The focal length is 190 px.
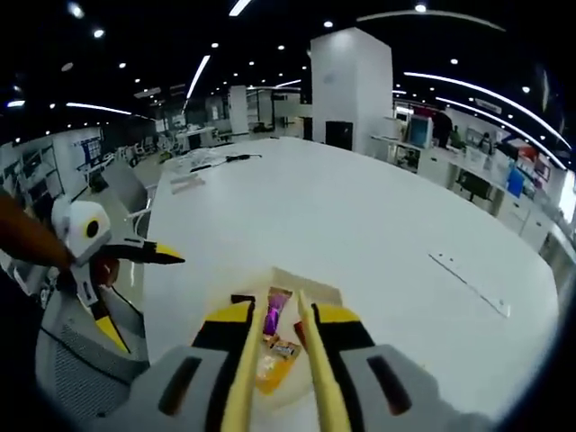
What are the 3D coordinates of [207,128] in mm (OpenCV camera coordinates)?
(-2137, -2578, 4497)

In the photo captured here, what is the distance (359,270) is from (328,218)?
0.188 meters

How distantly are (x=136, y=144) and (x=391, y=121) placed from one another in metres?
7.152

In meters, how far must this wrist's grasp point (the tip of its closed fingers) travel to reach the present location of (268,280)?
0.184

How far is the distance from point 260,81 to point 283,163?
6.332 metres

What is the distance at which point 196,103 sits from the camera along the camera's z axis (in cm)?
509.3

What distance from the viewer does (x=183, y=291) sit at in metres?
0.296

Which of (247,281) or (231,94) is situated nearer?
(247,281)

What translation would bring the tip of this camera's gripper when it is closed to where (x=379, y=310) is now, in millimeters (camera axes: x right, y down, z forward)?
(143, 91, 127)

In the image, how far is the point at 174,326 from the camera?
0.766 ft

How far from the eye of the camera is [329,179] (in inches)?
28.58

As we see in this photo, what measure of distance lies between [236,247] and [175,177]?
69.7 centimetres

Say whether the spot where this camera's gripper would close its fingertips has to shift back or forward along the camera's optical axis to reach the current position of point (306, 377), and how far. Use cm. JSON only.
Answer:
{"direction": "forward", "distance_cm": 4.7}

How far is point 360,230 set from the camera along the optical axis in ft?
1.441

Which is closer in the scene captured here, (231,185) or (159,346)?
(159,346)

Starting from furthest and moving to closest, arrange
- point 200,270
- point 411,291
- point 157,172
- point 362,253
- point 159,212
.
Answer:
point 157,172 → point 159,212 → point 362,253 → point 200,270 → point 411,291

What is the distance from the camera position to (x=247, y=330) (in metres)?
0.073

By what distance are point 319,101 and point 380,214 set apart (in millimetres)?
3019

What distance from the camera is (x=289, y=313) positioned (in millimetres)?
259

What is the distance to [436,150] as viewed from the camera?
65.84 inches

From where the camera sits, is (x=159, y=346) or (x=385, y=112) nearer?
(x=159, y=346)

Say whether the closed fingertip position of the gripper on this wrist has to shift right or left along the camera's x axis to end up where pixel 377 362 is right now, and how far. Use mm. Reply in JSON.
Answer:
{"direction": "right", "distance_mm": 24}

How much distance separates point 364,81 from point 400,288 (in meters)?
2.929

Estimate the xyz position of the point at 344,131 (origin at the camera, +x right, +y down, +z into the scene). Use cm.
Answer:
(85.6, -127.7, 240.0)

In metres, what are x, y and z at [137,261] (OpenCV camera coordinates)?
(-0.231, 0.064, 0.227)

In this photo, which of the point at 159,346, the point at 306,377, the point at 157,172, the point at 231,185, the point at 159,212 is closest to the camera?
the point at 306,377

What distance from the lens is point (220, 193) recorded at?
0.642 m
